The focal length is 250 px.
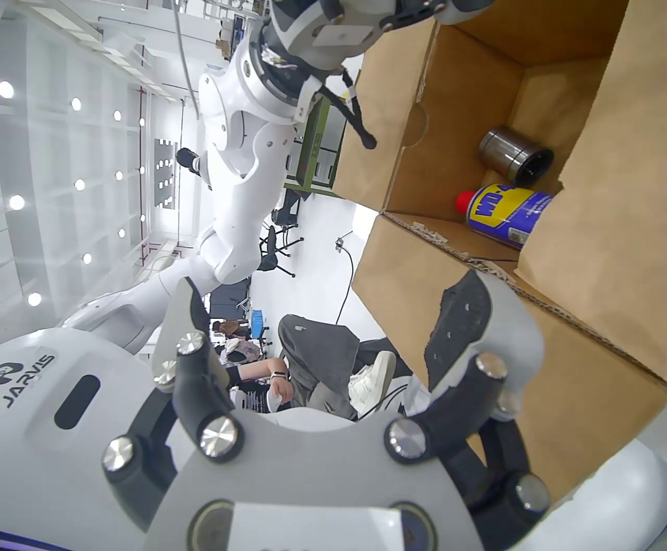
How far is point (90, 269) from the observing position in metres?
4.97

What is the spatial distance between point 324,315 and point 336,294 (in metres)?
0.32

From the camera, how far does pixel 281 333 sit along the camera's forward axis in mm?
1025

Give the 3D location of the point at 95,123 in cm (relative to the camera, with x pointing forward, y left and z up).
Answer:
(469.4, 460.4, 292.1)

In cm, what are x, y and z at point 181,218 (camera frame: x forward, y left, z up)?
(609.1, 353.1, 120.2)

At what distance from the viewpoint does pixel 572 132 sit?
0.25 metres

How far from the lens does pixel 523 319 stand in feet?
0.23

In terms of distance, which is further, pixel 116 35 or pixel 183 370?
pixel 116 35

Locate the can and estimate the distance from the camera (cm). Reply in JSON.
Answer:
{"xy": [505, 214], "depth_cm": 26.7}

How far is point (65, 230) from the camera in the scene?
4348 mm

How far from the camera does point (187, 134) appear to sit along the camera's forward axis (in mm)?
5810

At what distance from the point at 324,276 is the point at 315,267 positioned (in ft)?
0.87

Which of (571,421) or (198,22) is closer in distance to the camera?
(571,421)

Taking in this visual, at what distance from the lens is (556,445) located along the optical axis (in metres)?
0.14

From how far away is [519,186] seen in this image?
29.8cm

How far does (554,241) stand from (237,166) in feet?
0.96

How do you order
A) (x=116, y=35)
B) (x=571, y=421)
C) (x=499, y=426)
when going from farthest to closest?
(x=116, y=35)
(x=571, y=421)
(x=499, y=426)

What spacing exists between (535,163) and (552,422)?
0.950 feet
